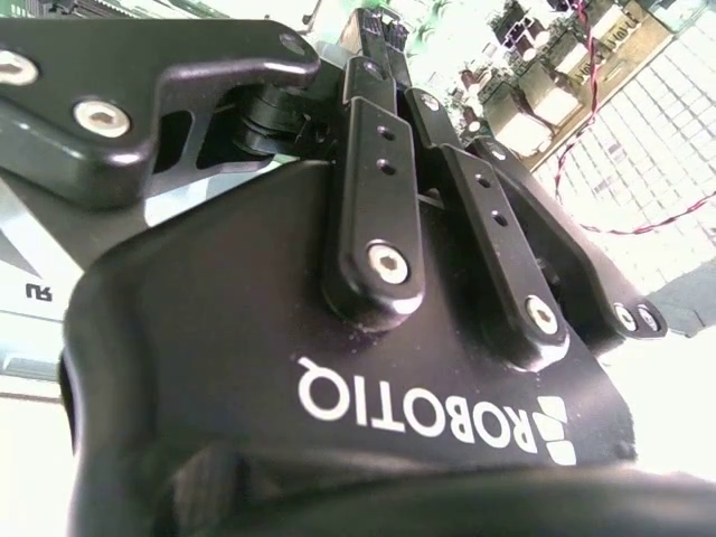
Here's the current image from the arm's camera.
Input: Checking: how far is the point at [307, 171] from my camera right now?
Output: 10.3 cm
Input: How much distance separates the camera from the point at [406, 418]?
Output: 7.2 cm
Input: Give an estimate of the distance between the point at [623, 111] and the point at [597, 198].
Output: 3.9 cm
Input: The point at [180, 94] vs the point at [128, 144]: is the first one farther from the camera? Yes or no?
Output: yes
